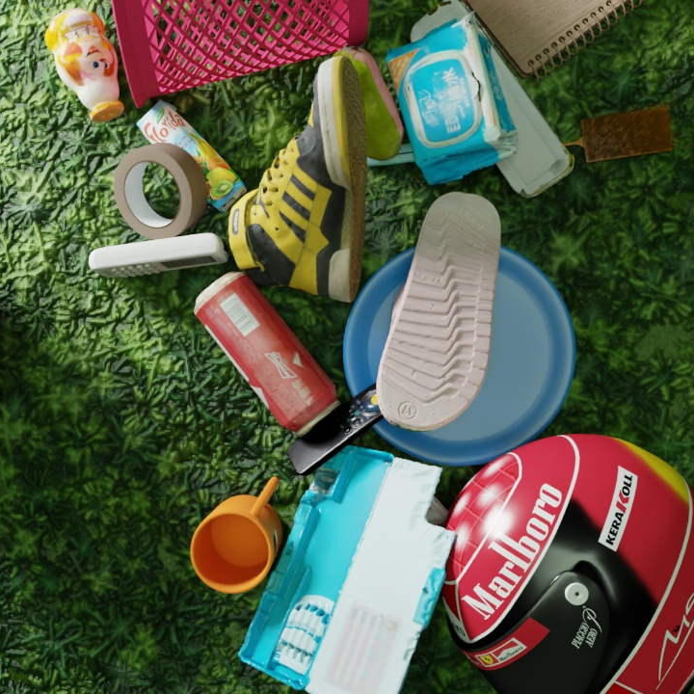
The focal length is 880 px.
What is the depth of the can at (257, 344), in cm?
87.9
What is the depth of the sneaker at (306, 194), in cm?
83.0
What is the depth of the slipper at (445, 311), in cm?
83.8
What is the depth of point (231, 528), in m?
0.83
